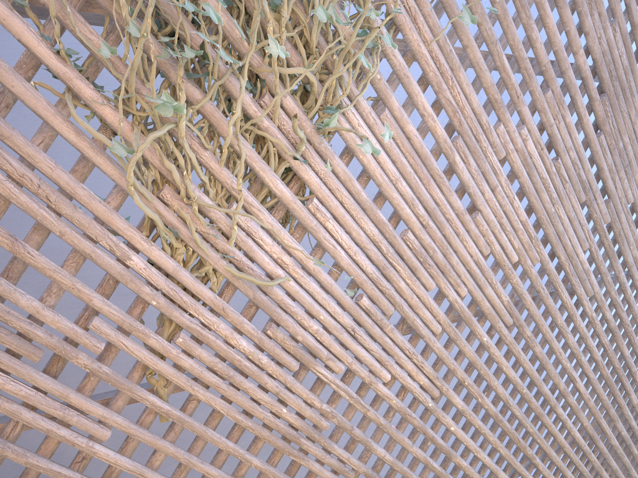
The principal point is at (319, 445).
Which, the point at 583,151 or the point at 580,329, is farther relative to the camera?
the point at 580,329

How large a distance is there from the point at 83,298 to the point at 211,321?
0.28 metres

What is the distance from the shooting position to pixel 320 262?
3.67ft

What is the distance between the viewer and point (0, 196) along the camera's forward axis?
0.97 metres

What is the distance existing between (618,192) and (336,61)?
4.66 feet

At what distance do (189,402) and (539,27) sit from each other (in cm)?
162

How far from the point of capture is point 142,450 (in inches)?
105

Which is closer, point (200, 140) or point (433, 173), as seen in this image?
point (200, 140)

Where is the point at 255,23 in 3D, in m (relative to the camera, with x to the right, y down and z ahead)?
(-0.13, -0.87, 1.06)

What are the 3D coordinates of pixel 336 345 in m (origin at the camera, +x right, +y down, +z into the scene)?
(0.05, -0.28, 1.44)

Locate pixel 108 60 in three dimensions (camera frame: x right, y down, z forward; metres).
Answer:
(-0.39, -0.72, 0.95)

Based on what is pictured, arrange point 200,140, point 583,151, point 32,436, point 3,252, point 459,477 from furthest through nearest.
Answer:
point 459,477 > point 32,436 > point 3,252 > point 583,151 > point 200,140

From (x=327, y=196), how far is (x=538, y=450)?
1.59 metres

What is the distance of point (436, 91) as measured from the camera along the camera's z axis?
55.7 inches

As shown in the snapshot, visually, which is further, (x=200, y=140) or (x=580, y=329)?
(x=580, y=329)

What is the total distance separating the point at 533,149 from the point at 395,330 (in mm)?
785

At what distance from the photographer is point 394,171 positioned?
4.56 ft

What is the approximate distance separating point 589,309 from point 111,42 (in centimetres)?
192

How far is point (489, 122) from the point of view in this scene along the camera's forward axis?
154cm

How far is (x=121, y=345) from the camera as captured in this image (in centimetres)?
112

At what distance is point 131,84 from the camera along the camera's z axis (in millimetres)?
974

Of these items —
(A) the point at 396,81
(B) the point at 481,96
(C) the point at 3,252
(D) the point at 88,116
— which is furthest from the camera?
(B) the point at 481,96

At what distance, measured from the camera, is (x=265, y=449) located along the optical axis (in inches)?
119
